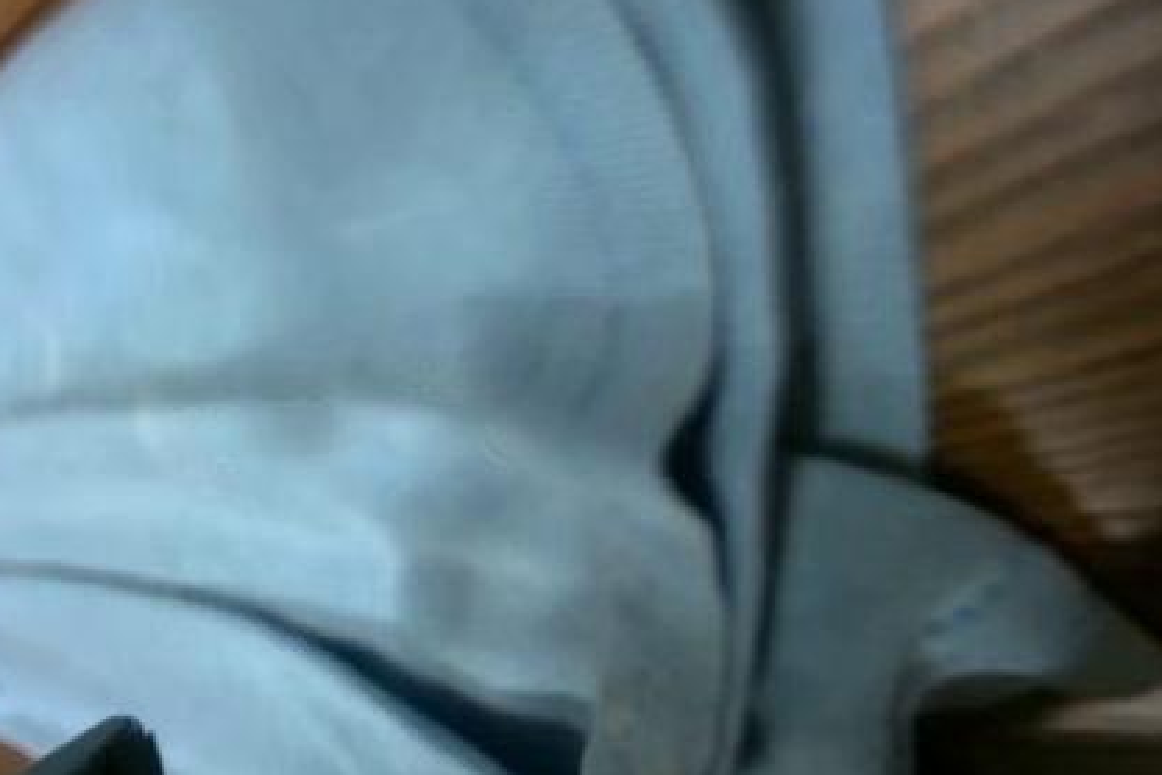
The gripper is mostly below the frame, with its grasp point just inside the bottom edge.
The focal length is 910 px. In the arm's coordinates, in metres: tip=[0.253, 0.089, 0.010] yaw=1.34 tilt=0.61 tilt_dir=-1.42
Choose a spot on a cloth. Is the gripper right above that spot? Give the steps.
Cloth: pixel (232, 430)
Going straight down, the gripper lands at: (566, 675)
Gap right in the picture ~ -0.054 m
Gap up in the picture ~ 0.012 m
Picture right, in the arm's axes = (cos(yaw), sin(yaw)) = (cos(1.34), sin(1.34)) = (0.229, 0.973)
Picture up, in the arm's axes = (-sin(yaw), cos(yaw)) = (-0.973, 0.229)
Move = gap right * picture right + gap up * picture up = -0.054 * (0.229, 0.973) + 0.012 * (-0.973, 0.229) = (-0.024, -0.050) m
New position = tip + move = (0.253, 0.089) + (-0.024, -0.050) = (0.229, 0.039) m
Distance to move = sqrt((-0.024)**2 + (-0.050)**2) = 0.055 m
Lined up (within 0.02 m)? 0.055 >= 0.02, so no
